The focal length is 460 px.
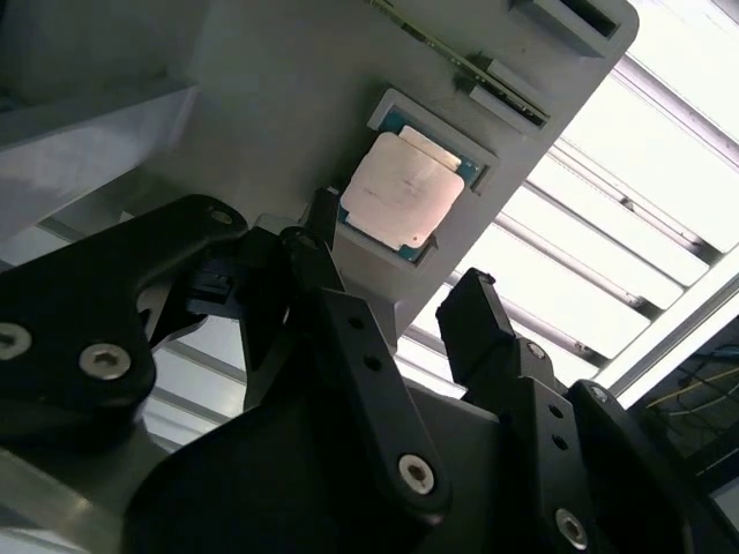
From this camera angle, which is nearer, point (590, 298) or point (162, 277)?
point (162, 277)

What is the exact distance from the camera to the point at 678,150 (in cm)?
20.7

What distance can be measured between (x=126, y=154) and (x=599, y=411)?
16.4 cm

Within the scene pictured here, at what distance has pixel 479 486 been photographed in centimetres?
7.3

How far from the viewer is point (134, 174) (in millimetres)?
207

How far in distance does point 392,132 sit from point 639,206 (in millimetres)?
129

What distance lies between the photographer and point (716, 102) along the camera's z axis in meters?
0.197

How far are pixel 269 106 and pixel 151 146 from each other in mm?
50

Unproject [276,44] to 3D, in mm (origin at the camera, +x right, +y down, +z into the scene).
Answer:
(-36, -92, 181)

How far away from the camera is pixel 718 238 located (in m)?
0.227

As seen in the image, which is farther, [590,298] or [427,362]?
[427,362]

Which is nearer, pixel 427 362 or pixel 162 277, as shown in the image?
pixel 162 277

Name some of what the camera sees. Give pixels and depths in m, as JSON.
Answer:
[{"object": "cpu", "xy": [404, 191], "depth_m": 0.194}]

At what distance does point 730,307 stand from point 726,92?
0.115m

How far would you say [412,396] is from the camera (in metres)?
0.084

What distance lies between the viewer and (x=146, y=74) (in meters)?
0.186

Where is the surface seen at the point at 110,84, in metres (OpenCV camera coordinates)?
(-0.107, -0.079, 0.188)

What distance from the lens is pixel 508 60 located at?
18.2 cm
